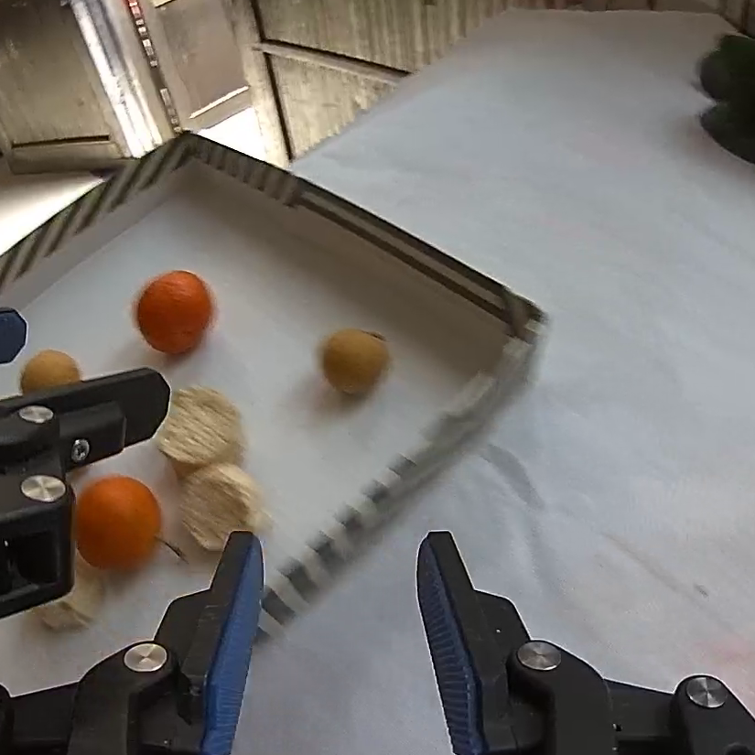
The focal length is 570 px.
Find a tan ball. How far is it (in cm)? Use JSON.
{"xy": [353, 358], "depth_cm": 19.4}
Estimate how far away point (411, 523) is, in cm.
18.0
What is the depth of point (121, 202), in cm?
27.7
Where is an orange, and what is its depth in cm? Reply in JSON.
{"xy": [176, 308], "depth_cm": 21.1}
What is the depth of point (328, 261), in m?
0.244
